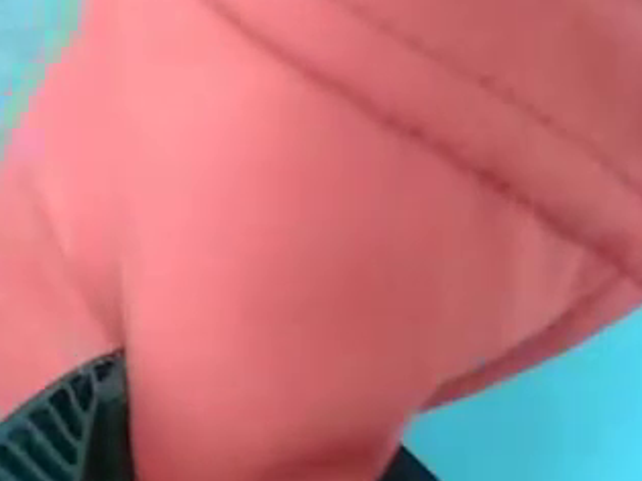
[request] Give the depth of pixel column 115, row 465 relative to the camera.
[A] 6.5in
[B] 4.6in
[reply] B
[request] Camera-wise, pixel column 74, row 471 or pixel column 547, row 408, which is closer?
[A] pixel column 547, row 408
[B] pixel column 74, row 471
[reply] B
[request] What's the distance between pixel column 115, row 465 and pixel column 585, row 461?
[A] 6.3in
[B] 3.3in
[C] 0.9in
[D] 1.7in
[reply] A
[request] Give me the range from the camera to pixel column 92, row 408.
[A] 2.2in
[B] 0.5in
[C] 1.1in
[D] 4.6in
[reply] D
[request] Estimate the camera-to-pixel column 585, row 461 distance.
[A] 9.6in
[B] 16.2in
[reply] A
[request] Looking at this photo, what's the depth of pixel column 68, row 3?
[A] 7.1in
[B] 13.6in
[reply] B
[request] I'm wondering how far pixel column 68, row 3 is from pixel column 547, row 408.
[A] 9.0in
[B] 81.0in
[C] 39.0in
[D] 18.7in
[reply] A
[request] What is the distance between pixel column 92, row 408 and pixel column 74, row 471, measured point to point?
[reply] 0.5in.
